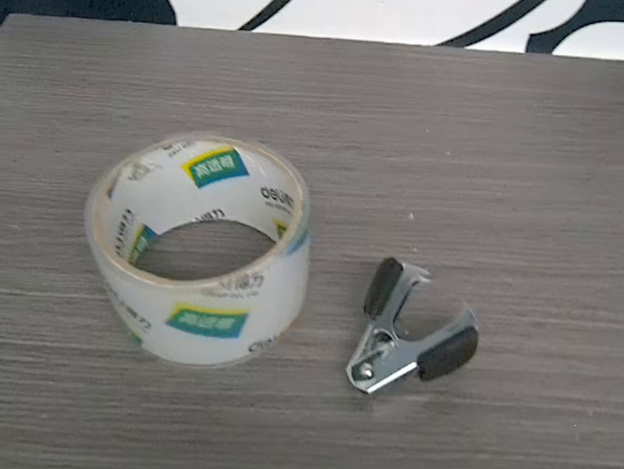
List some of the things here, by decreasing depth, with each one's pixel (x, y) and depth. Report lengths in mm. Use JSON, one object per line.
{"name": "metal spring clamp", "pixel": [383, 355], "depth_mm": 250}
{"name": "clear tape roll", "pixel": [239, 314], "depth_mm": 238}

